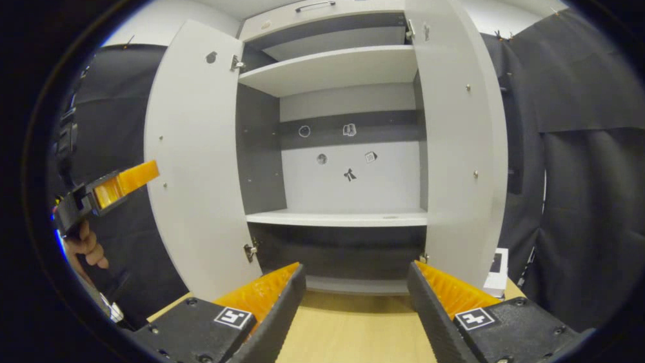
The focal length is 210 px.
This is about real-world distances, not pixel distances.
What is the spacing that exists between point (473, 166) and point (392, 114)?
0.483m

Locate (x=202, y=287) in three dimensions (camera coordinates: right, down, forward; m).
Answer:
(-0.310, 0.283, 0.382)

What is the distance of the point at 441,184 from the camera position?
0.291 meters

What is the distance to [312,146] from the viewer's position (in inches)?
27.48

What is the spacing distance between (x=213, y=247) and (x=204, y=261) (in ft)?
0.164

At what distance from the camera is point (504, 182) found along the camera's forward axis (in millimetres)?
117

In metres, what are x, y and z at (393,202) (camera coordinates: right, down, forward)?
(0.231, 0.079, 0.644)

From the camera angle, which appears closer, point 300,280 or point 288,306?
point 288,306

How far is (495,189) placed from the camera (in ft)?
0.399

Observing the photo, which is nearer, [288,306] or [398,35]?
[288,306]

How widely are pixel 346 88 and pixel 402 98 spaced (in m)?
0.186

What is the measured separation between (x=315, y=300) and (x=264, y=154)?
58.6 cm

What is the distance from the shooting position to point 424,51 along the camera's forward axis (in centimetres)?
26.8

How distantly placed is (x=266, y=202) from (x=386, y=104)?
1.708 feet

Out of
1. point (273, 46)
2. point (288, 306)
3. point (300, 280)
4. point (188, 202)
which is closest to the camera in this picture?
point (288, 306)

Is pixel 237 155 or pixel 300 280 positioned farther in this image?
pixel 237 155

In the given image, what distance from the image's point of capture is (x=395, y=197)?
0.638 metres

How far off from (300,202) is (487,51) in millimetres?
725

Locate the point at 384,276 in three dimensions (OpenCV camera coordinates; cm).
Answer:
(18.4, 34.2, 56.8)

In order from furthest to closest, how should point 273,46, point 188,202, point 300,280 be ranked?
point 273,46, point 188,202, point 300,280

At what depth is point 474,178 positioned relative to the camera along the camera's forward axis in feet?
0.529

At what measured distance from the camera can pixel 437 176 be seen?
0.314 meters

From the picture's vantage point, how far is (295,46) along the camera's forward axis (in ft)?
1.756
